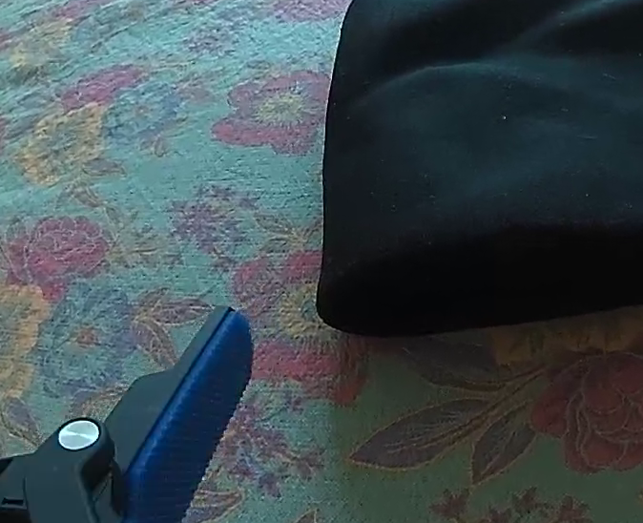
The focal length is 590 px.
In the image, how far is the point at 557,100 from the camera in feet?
0.678

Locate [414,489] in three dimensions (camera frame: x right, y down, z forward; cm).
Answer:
(2.7, 7.6, 18.1)

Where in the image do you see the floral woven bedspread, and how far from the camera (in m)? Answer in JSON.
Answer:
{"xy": [68, 90], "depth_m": 0.394}

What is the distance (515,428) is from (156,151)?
0.240 m

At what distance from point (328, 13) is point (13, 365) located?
30.0 centimetres

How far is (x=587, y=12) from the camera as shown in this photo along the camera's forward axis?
0.231 m

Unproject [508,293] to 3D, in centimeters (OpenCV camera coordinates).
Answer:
(6.1, 1.1, 18.7)

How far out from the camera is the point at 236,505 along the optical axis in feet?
0.623

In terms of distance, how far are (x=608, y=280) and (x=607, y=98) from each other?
0.254 ft

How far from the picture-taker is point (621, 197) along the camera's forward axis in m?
0.169

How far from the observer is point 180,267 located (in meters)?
0.263

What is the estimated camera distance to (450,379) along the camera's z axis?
0.663 ft

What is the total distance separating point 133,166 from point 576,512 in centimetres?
27.5

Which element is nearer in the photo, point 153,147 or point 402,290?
point 402,290

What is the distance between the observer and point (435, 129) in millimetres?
207

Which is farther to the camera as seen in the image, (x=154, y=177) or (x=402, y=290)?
(x=154, y=177)

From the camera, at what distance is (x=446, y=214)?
0.587 feet

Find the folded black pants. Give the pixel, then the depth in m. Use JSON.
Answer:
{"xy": [602, 129], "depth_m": 0.193}

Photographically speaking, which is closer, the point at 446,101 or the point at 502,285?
the point at 502,285
